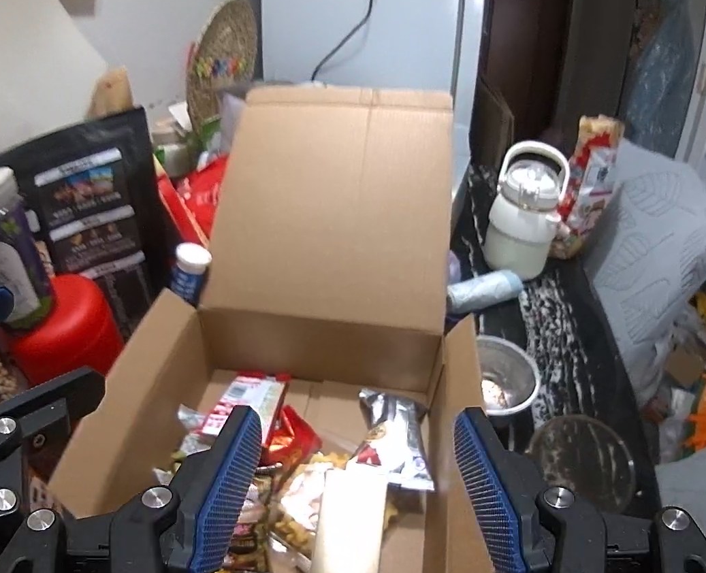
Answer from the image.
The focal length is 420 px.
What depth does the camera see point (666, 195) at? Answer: I'd say 21.1 inches.
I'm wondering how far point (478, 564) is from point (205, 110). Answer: 25.2 inches or so.
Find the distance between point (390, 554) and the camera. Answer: 11.1 inches.
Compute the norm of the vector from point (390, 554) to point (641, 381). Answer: About 58.6 inches apart.
